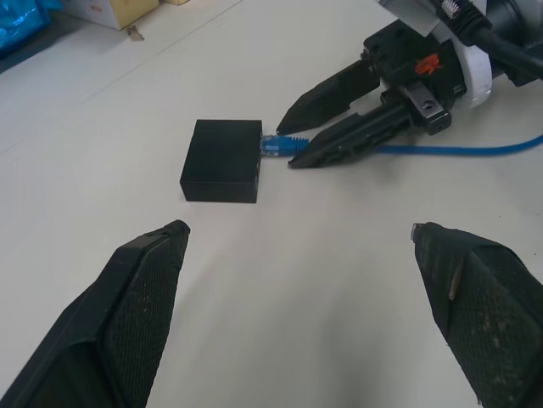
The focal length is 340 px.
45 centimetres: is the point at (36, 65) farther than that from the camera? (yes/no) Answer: no
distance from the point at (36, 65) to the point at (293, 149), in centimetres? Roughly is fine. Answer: 27
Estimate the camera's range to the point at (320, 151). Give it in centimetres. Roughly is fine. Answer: 20
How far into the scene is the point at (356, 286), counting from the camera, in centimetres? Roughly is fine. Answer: 17
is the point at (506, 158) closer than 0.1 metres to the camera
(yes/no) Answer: no
